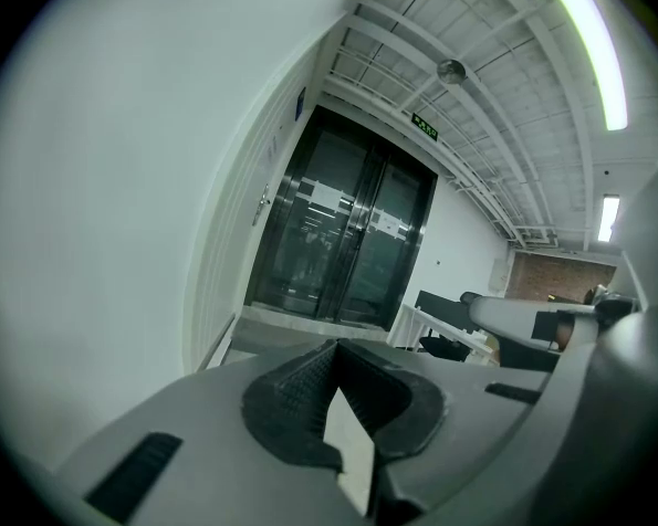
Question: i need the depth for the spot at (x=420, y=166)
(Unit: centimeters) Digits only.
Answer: 192

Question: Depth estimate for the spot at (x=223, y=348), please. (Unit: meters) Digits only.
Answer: 1.10

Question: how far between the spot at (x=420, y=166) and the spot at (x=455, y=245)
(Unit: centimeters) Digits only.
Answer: 134

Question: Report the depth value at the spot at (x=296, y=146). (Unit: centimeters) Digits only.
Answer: 155

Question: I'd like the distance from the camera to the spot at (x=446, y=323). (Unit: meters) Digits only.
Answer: 1.50

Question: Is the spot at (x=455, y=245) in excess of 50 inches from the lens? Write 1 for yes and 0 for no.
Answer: 1

